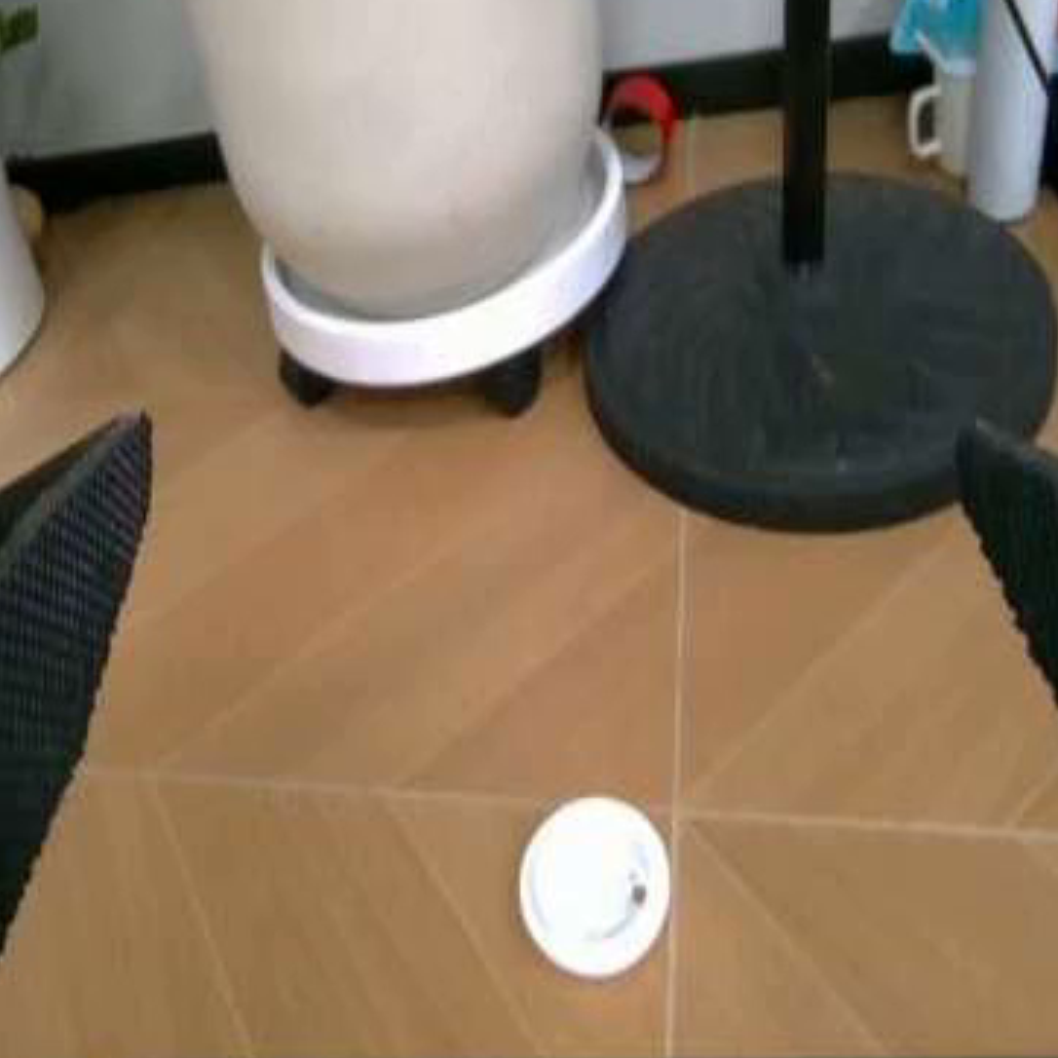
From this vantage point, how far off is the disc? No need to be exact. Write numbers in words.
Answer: twenty-four inches
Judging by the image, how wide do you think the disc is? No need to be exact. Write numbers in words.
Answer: four inches
